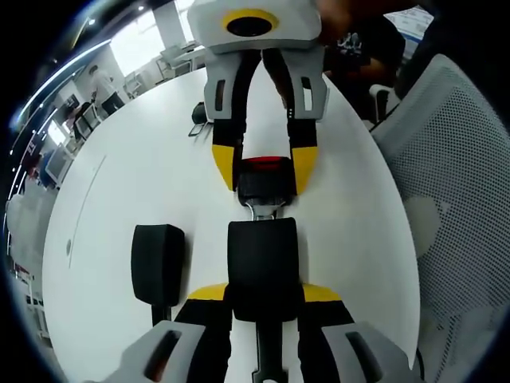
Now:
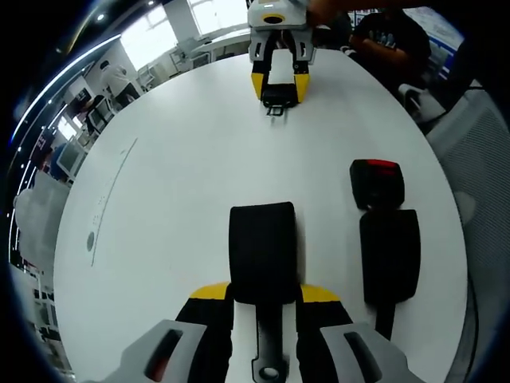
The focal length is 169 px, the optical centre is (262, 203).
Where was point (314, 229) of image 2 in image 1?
[201, 238]
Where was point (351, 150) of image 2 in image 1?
hidden
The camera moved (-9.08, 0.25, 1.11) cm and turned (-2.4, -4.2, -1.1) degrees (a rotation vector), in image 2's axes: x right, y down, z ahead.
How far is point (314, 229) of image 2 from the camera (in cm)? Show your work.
In image 1: (201, 238)
Lens distortion: small
With the camera's turn undone = (201, 238) rotated by (2.4, 4.2, 1.1) degrees = (214, 229)
Parallax in x = 214 - 314 = -100 px
Pixels from centre = 214 - 262 = -48 px
Depth = (focal length * move right - pixels from centre * move ahead) / parallax = (169 * (-9.08) - (-48) * 1.11) / (-100) = (-1534.52 - (-53.28)) / (-100) = -1481.24 / (-100) = 14.8 cm
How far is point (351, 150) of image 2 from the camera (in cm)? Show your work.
In image 1: hidden, so can't triangulate
Depth by eye ~ 16.9 cm
